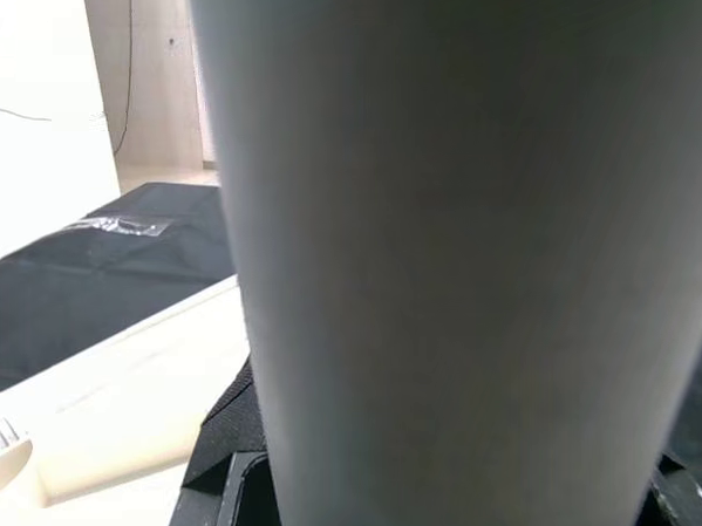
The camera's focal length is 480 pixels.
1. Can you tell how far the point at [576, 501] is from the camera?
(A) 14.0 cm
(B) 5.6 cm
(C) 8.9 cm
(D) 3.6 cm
B
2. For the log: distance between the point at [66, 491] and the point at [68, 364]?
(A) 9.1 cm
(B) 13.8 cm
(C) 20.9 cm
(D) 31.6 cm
A
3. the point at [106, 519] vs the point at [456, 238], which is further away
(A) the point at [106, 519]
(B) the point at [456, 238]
A
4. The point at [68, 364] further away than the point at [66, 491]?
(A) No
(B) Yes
B
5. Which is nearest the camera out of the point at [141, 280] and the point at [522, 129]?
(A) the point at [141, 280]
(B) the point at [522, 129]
B
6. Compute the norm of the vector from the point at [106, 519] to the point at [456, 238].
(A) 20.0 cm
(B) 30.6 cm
B
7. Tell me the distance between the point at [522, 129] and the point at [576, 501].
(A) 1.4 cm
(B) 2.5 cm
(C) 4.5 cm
C
